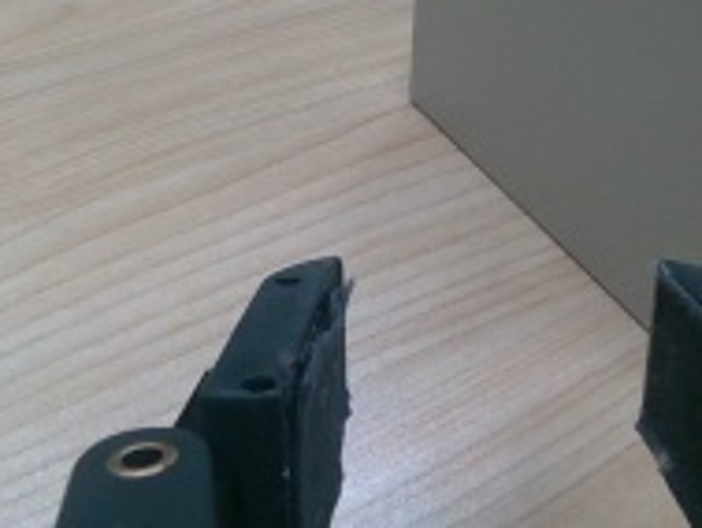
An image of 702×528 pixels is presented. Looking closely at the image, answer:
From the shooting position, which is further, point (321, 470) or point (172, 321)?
point (172, 321)

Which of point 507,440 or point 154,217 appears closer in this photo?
point 507,440

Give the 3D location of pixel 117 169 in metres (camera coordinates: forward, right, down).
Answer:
(0.210, -0.058, -0.024)

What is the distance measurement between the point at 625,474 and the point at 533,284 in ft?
0.165

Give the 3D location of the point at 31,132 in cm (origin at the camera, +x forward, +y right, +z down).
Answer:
(22.0, -8.3, -3.4)

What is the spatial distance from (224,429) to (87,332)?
0.352 feet

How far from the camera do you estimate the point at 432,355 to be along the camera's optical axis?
0.169 m

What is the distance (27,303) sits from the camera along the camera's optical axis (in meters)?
0.179

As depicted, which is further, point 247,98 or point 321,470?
point 247,98

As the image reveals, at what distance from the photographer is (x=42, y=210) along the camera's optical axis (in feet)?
0.654

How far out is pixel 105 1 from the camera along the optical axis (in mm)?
268

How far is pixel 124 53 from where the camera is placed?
0.247 metres

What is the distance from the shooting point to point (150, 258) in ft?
0.616

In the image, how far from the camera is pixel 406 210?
0.200 metres

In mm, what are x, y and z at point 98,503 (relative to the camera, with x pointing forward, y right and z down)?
(65, -20, 19)

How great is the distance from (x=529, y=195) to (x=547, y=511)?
0.269 feet

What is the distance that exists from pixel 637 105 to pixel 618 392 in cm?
5.8

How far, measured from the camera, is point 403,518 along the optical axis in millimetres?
143

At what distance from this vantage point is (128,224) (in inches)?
7.70

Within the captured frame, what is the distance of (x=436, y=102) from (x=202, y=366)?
0.329 ft

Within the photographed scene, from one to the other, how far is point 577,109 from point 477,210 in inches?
1.54

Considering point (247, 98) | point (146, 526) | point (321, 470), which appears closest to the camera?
point (146, 526)

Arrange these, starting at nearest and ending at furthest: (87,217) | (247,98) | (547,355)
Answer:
(547,355) → (87,217) → (247,98)
